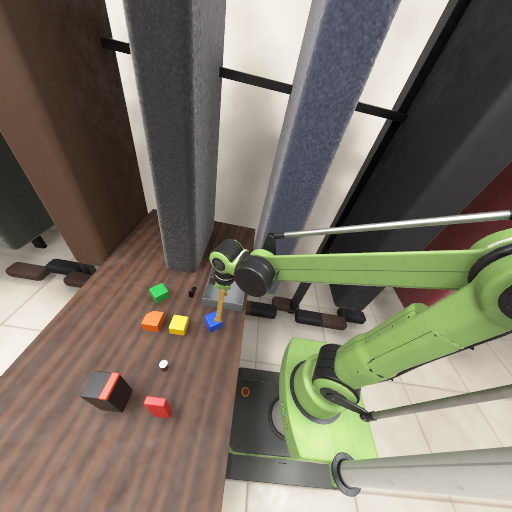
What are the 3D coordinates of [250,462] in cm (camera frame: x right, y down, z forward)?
(-2.8, 105.2, 102.1)

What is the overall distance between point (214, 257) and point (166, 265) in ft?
1.976

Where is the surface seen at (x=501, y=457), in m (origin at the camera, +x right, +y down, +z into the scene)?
(0.334, 0.274, 0.273)

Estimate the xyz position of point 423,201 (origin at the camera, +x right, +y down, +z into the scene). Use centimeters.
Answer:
(57.8, -18.8, 69.1)

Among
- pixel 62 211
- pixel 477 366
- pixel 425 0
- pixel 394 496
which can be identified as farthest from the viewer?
pixel 477 366

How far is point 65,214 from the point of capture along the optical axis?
0.826 m

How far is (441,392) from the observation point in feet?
5.297

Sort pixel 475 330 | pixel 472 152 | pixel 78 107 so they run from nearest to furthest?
pixel 475 330 → pixel 472 152 → pixel 78 107

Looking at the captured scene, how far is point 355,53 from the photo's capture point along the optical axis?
471mm

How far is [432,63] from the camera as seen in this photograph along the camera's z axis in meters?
0.733

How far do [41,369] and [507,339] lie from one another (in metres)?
3.770

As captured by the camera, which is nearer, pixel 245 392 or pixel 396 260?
pixel 396 260

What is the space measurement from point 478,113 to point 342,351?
75.4cm

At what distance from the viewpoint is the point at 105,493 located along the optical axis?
49.0cm

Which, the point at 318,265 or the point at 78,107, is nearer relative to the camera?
the point at 318,265

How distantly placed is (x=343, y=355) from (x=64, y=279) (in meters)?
2.097

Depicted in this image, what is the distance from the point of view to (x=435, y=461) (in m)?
0.350

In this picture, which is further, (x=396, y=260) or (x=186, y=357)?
(x=186, y=357)

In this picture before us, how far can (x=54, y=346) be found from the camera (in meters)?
0.691

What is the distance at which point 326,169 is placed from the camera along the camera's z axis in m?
0.652

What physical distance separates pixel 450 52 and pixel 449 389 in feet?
7.325

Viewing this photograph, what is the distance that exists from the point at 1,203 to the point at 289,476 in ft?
6.214

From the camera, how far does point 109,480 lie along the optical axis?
506mm
